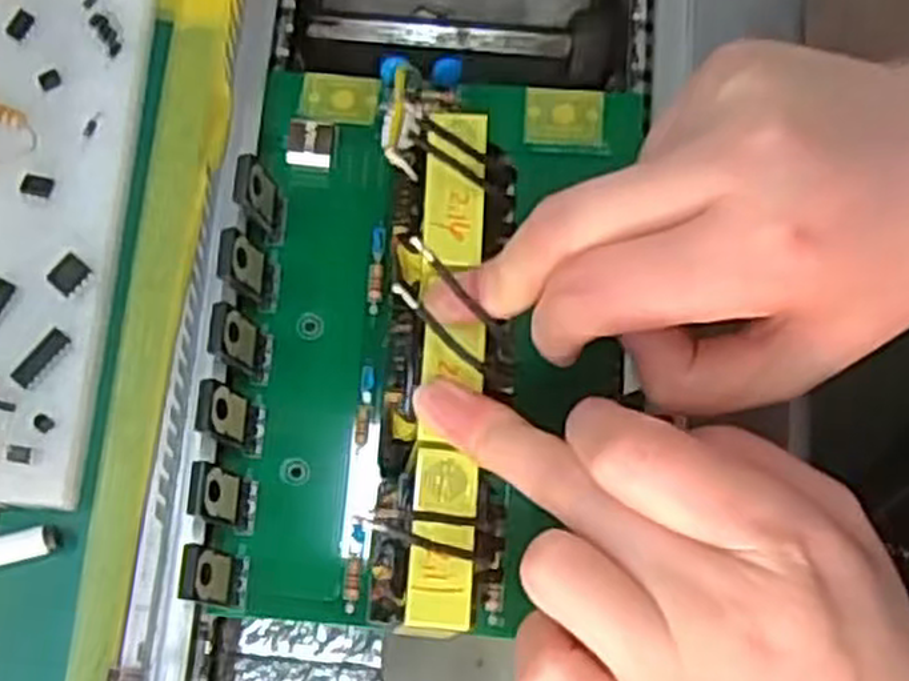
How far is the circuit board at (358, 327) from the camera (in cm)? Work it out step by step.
Endpoints: (410, 61), (410, 632)
Physical span ~ 16.1 cm
Span in pixels = 632 - 61 = 571 px
Focal length ~ 980 px
Distance = focal length * physical span / span in pixels = 980 * 16.1 / 571 = 27.6 cm
